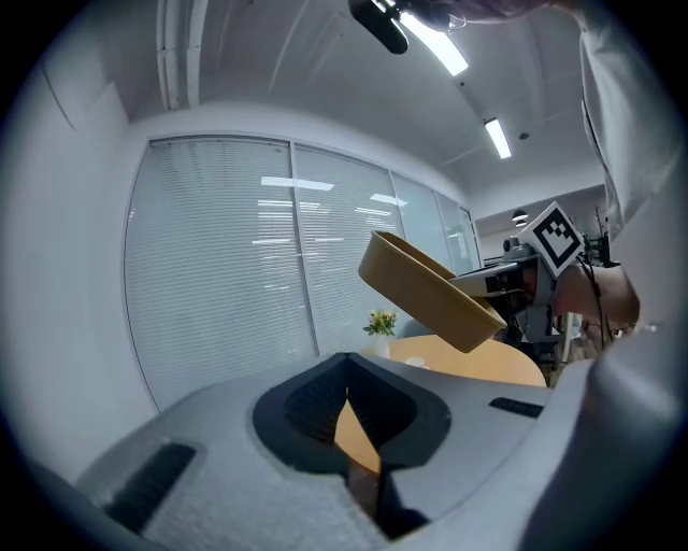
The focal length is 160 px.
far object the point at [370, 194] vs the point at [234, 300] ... point at [370, 194]
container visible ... Yes.
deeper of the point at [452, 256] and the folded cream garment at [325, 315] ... Not in this picture.
